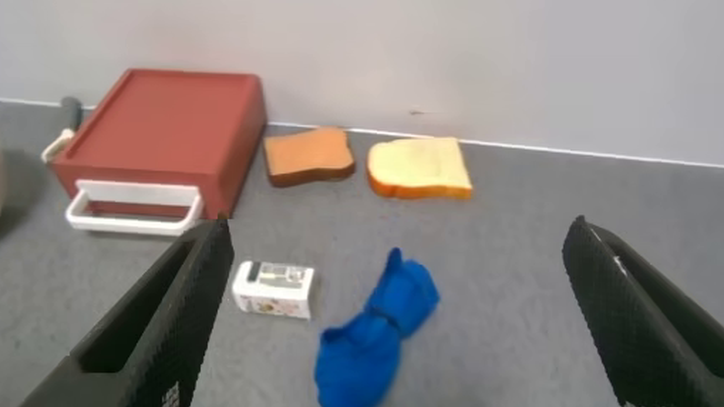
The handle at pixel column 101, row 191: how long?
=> close to 0.154m
